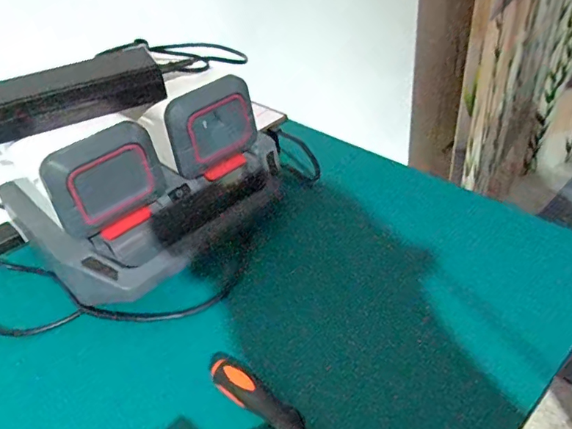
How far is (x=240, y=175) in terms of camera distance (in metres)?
0.577

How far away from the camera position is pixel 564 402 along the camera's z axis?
115.8 cm

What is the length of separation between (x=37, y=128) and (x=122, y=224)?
121 millimetres

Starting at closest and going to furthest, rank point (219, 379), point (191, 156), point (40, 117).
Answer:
point (219, 379)
point (40, 117)
point (191, 156)

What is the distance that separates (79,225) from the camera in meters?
0.456

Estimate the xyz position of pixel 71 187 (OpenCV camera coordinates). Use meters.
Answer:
(-0.199, -0.025, 0.441)

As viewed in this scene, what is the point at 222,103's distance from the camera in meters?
0.530

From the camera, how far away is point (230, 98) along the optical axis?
531mm

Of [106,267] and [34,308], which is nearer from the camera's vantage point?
[106,267]

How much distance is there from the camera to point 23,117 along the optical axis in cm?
45.2

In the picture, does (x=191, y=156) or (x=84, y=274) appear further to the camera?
(x=191, y=156)

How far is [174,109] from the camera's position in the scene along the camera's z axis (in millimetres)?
495

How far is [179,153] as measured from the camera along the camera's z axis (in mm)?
523

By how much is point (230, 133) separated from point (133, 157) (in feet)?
0.425

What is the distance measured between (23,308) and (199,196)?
0.242 meters

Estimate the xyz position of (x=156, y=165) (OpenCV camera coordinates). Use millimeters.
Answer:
(-137, -51, 499)

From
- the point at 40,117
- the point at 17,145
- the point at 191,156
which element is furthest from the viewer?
the point at 17,145

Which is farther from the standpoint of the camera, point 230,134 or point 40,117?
point 230,134

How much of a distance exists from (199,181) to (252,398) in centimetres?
25.8

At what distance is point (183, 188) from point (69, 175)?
0.423 feet

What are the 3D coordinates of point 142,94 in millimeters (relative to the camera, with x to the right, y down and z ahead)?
(-146, -122, 482)

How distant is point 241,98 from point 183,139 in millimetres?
83

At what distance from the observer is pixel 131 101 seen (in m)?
0.482
